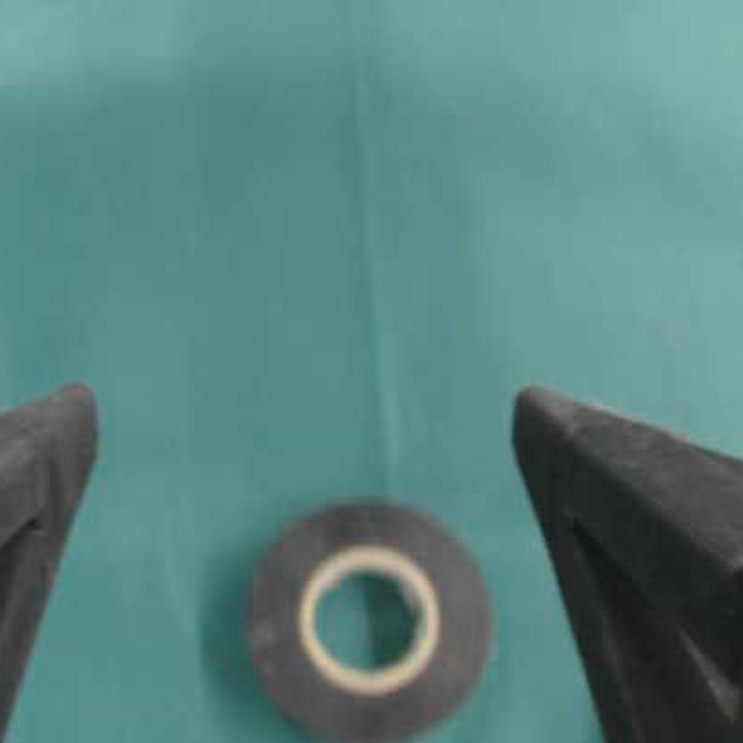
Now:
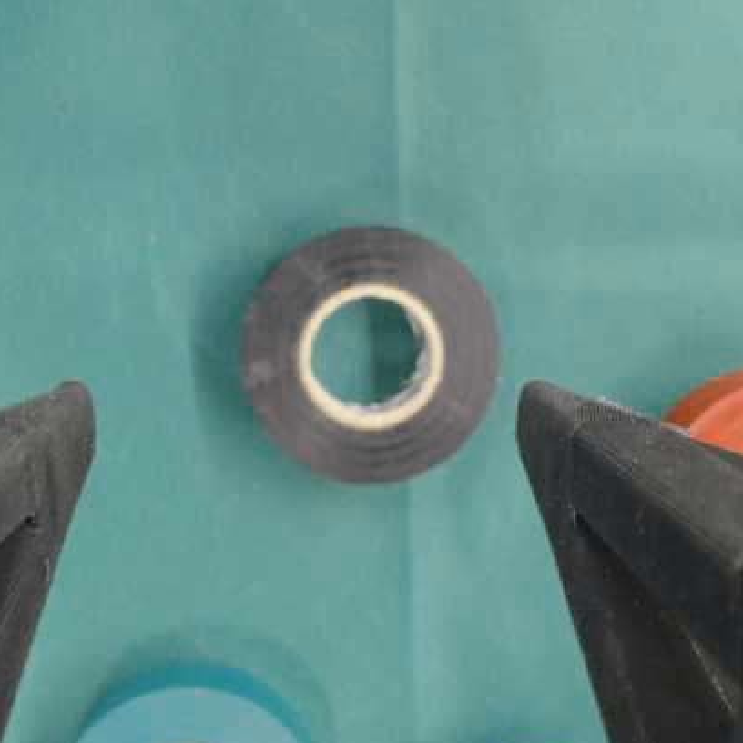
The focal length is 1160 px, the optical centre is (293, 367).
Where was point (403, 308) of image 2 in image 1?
[398, 576]
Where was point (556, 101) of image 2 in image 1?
hidden
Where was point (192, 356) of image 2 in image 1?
[199, 633]
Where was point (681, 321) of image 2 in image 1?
hidden
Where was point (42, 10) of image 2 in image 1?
[75, 332]
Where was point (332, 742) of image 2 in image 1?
out of view
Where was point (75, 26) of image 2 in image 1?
[103, 344]
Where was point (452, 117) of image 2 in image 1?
[431, 413]
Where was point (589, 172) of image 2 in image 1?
hidden
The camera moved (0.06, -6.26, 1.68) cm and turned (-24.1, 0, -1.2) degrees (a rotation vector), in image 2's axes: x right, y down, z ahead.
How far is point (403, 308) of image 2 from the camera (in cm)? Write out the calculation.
Same point in image 1: (398, 576)
Lens distortion: small
Corrected for the turn = (398, 576) rotated by (24.1, 0, 1.2) degrees = (400, 82)
Disparity in y = 82 - 308 = -226 px
Pixels from centre = 82 - 367 = -285 px
Depth = (focal length * move down - pixels from centre * move ahead) / disparity = (1160 * (-6.26) - (-285) * 1.68) / (-226) = (-7261.6 - (-478.8)) / (-226) = -6782.8 / (-226) = 30.0 cm
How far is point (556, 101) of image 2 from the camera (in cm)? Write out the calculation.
Same point in image 1: hidden, so can't triangulate
Depth by eye ~ 31.0 cm
